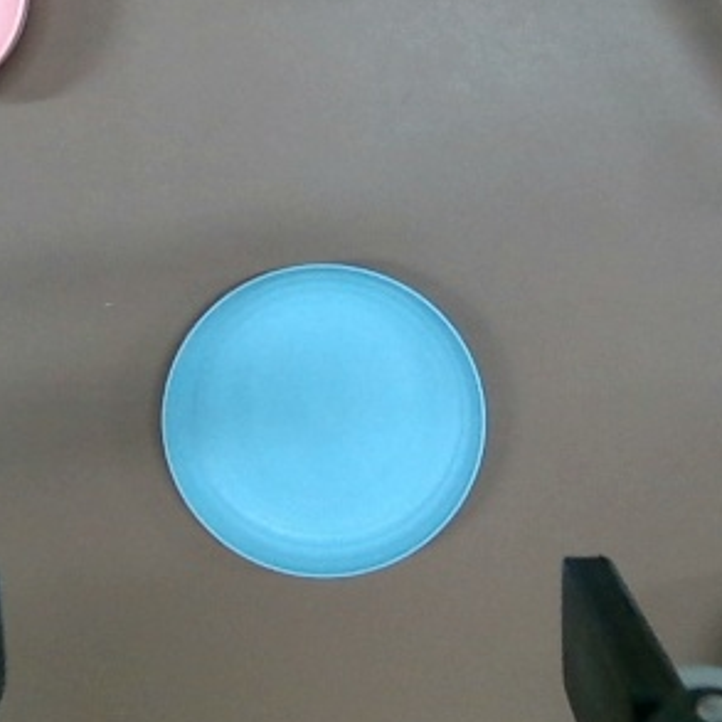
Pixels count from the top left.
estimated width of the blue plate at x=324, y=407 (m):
0.20
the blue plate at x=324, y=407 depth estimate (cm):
61
